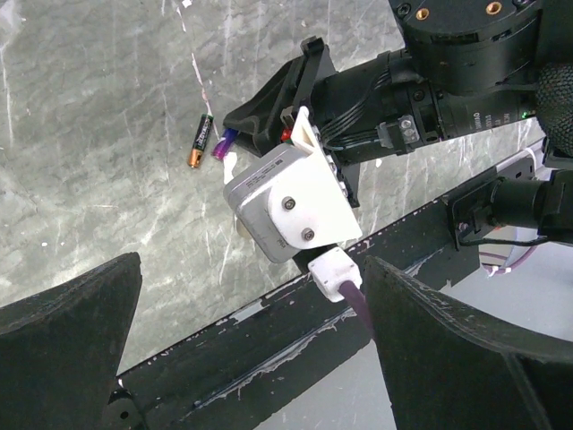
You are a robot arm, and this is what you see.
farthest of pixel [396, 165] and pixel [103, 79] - Pixel [396, 165]
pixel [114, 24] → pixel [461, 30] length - 236 mm
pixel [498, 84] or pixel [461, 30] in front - Pixel [461, 30]
